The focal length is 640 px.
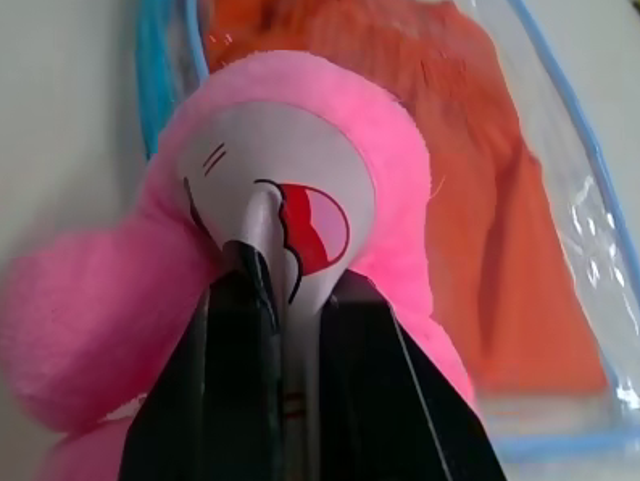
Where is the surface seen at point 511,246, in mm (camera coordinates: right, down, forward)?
(70, 2, 242)

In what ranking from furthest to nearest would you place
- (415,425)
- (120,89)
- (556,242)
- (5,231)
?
1. (556,242)
2. (120,89)
3. (5,231)
4. (415,425)

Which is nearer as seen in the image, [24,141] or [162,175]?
[162,175]

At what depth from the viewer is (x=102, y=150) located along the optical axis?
189 millimetres

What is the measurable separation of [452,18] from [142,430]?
0.285m

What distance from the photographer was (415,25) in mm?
284

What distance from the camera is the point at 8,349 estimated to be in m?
0.088

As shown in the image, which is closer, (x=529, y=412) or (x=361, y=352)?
(x=361, y=352)

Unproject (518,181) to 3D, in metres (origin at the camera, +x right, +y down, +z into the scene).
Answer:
(0.079, -0.024, 0.265)

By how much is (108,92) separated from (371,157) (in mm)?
135

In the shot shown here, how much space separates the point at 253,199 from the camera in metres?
0.087

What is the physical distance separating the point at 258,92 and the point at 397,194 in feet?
0.090

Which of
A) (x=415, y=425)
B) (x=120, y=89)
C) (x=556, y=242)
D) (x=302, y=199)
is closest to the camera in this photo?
(x=415, y=425)

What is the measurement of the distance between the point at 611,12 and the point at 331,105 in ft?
1.997

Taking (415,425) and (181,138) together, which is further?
(181,138)

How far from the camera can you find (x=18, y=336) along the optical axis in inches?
3.45

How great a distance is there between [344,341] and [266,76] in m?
0.049

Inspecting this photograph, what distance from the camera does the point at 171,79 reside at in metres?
0.191

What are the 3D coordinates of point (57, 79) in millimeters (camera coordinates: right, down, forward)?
(-84, -52, 195)

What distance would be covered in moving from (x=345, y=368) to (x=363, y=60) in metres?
0.196

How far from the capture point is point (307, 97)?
0.098 meters

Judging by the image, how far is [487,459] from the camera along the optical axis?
0.212 feet

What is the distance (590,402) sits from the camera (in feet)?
0.777
